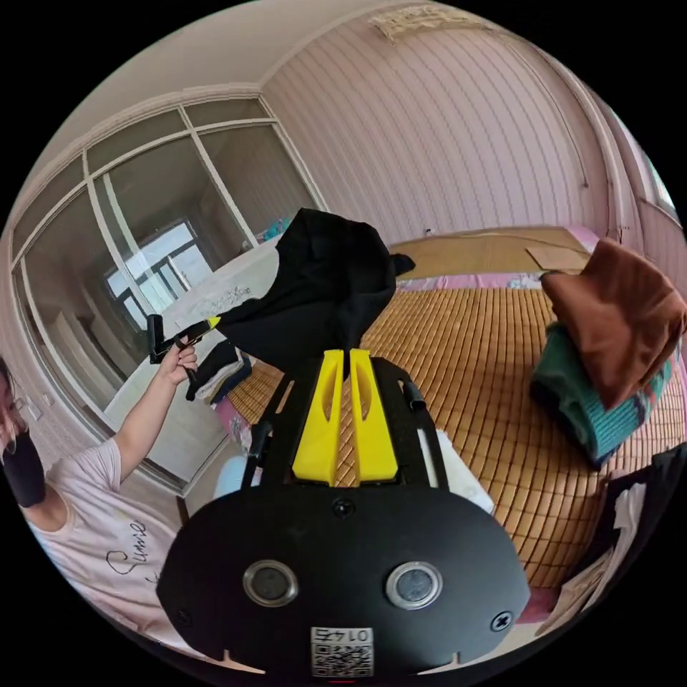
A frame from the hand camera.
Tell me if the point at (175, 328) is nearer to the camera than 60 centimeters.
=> no
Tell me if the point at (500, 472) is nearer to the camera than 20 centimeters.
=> no
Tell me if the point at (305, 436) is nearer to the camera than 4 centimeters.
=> no
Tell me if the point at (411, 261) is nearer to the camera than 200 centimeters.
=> yes
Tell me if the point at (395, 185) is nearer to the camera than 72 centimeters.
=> no
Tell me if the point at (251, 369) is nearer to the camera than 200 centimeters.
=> yes
